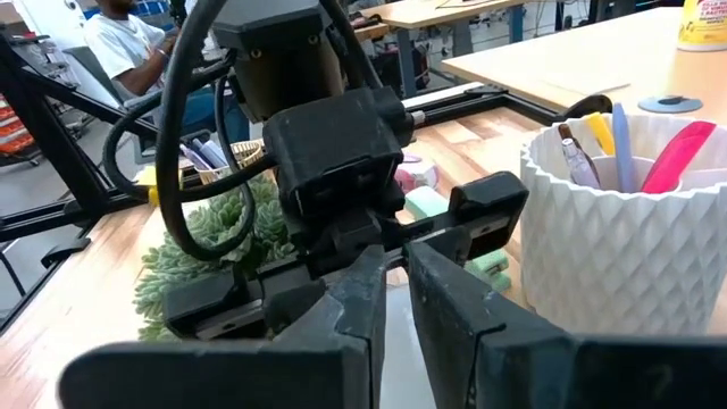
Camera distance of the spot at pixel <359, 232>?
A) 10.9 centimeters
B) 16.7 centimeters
B

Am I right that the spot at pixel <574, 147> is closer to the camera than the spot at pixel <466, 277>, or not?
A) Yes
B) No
B

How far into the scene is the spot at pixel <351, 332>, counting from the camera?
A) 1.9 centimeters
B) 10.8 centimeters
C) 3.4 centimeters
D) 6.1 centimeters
D

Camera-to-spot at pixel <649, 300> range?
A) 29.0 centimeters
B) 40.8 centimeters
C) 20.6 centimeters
C

